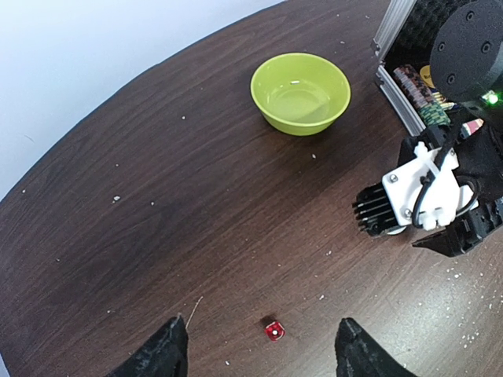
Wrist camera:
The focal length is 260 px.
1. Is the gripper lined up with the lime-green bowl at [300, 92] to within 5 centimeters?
No.
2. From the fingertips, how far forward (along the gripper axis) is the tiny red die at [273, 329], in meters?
0.103 meters.
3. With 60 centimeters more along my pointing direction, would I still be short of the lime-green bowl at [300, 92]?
No.
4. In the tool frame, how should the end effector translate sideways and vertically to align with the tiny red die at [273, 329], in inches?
Right by 0.5 inches, down by 5.3 inches.
